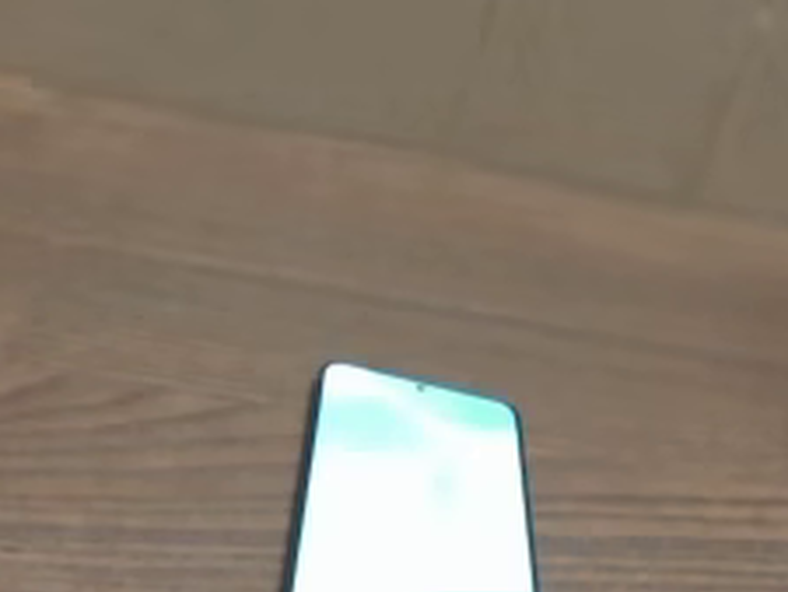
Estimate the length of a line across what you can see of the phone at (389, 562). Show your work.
Real size ≈ 7.4 cm
Opposite edges: (293, 548), (539, 586)
Size in the image = √((539 − 293)² + (586 − 548)²) = 249 px
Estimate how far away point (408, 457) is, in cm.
37.3
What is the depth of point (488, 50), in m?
0.588
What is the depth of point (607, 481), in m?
0.408
